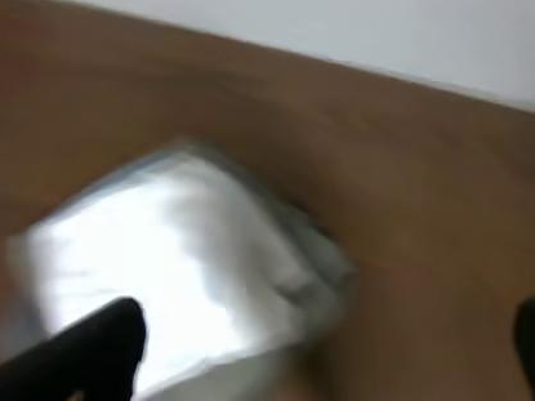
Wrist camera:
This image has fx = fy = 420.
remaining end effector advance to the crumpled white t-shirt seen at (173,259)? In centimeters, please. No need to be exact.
25 cm
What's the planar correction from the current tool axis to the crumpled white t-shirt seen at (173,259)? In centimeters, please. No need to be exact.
15 cm to the left and 19 cm down
